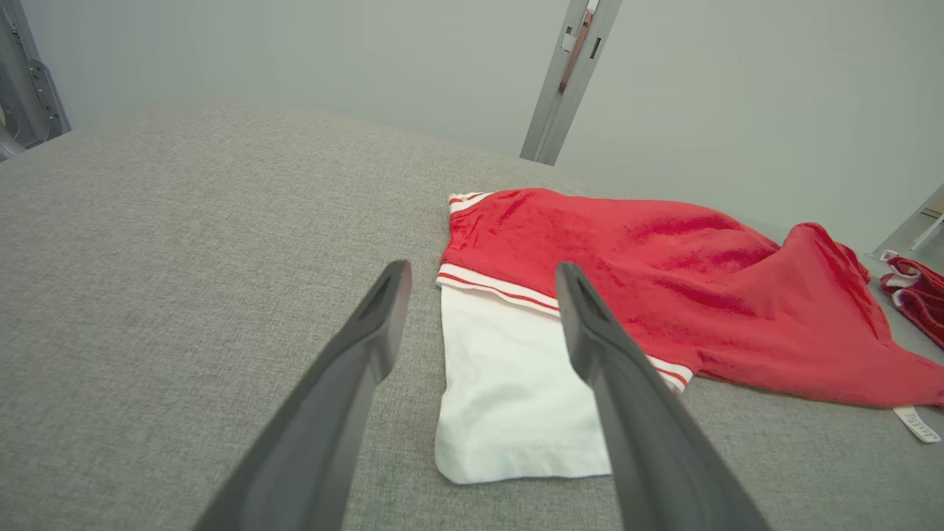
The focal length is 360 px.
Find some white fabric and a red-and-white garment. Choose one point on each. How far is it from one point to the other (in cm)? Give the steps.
White fabric: pixel (519, 430), depth ~ 16.5 cm
Red-and-white garment: pixel (752, 312), depth ~ 26.0 cm
Gap across the image ~ 18.9 cm
Depth gap = 26.0 - 16.5 = 9.5 cm
Total distance = sqrt(gap across the image**2 + depth gap**2) = sqrt(18.9**2 + 9.5**2) = 21.2 cm
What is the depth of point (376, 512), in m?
0.140
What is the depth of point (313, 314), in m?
0.194
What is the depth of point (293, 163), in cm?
30.1
